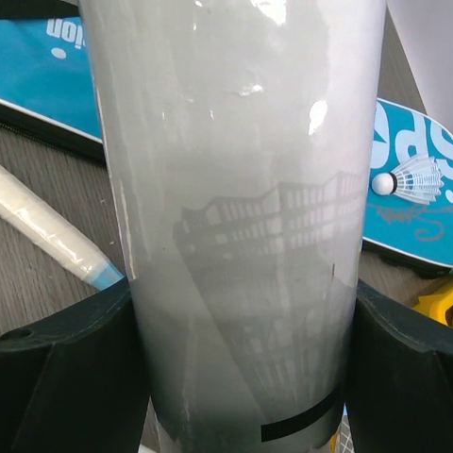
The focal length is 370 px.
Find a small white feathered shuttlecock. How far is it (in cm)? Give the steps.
Location: (415, 181)
Edges: (399, 165), (419, 203)
Apparent span = √((419 - 399)² + (203 - 165)²) = 43 px
Physical span ≈ 5.4 cm
Distance = focal length × physical span / apparent span = 370 × 5.4 / 43 = 46.5 cm
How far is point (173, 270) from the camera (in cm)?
7.5
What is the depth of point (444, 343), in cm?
7.0
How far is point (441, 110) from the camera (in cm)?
60.8
